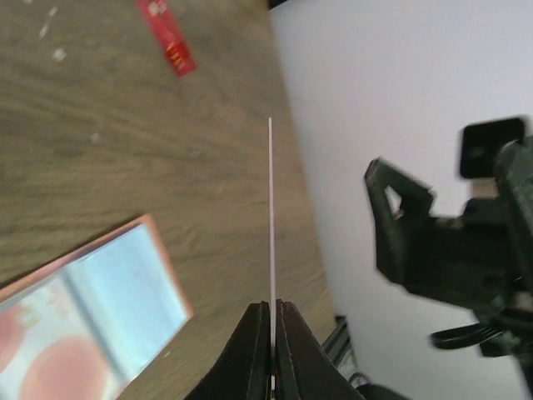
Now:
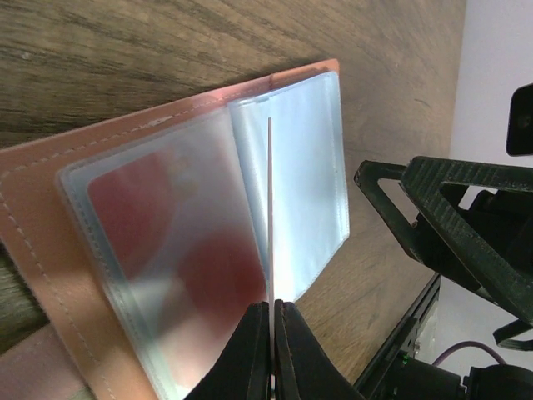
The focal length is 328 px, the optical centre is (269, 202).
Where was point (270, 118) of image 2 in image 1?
[92, 267]
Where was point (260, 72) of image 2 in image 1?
[85, 241]
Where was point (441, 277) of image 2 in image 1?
[348, 329]
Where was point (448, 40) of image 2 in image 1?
[280, 152]
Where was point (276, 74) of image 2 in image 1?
[98, 238]
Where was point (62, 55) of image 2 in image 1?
out of view
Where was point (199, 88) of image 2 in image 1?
[41, 264]
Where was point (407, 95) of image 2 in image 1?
[240, 204]
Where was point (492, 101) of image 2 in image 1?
[335, 181]
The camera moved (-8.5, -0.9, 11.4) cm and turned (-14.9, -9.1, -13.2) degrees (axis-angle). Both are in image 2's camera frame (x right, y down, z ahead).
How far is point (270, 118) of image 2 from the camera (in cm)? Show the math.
Match in image 1: (92, 267)
Lens distortion: small
Corrected for the turn = (92, 267) rotated by (14.9, 9.1, 13.2) degrees = (155, 147)
Parallax in x = 155 - 270 = -115 px
Pixels from centre = 155 - 269 = -114 px
Depth = (focal length × move right - pixels from centre × move ahead) / parallax = (328 × (-8.5) - (-114) × 11.4) / (-115) = (-2788 - (-1299.6)) / (-115) = -1488.4 / (-115) = 12.9 cm
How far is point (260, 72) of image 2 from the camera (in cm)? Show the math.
Match in image 1: (85, 241)
Lens distortion: small
Corrected for the turn = (85, 241) rotated by (14.9, 9.1, 13.2) degrees = (151, 121)
Parallax in x = 151 - 260 = -109 px
Pixels from centre = 151 - 269 = -118 px
Depth = (focal length × move right - pixels from centre × move ahead) / parallax = (328 × (-8.5) - (-118) × 11.4) / (-109) = (-2788 - (-1345.2)) / (-109) = -1442.8 / (-109) = 13.2 cm
